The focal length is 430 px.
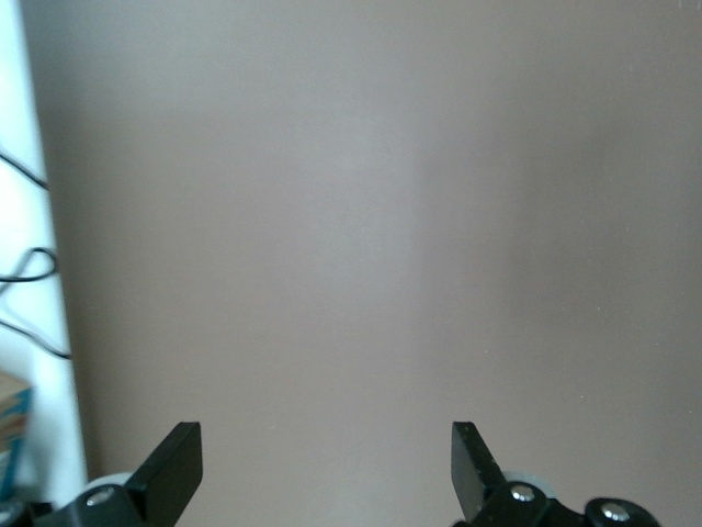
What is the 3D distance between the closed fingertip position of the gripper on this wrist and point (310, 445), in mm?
407

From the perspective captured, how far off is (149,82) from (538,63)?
0.41m

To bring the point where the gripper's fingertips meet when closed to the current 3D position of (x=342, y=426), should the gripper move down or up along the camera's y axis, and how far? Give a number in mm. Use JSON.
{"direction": "down", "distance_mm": 133}

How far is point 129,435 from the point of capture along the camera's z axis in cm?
57.8

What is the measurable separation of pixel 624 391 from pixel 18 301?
0.71m

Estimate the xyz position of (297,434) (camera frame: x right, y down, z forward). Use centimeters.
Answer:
(-7.1, 20.9, 53.5)

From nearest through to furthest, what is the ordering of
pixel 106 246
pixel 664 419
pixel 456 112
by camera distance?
pixel 456 112 < pixel 664 419 < pixel 106 246

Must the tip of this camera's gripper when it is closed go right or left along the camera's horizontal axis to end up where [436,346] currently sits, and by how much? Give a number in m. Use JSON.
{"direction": "right", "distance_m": 0.103}

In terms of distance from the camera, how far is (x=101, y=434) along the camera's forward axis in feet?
1.92

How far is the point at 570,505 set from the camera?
493mm

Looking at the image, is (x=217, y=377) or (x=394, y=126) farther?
(x=217, y=377)

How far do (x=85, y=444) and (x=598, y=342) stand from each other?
0.68m

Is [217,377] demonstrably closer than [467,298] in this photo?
No

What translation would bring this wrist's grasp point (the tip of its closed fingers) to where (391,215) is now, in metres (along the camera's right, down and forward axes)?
(0.050, -0.119, 0.296)

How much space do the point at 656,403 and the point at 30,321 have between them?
0.73m

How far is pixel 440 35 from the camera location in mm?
417

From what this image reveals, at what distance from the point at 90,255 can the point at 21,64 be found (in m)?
0.22

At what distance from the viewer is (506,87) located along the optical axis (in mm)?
417

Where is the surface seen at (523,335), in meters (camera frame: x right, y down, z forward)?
(0.185, 0.073, 0.464)

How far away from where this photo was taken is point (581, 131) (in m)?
0.41

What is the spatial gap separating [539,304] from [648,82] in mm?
235

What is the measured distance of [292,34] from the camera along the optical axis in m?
0.44

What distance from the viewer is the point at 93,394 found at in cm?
57.3

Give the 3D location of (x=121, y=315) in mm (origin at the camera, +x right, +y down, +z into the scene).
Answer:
(-299, 61, 541)

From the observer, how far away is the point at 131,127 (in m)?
0.49

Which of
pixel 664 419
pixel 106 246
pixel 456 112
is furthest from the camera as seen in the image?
pixel 106 246

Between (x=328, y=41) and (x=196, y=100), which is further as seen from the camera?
(x=196, y=100)
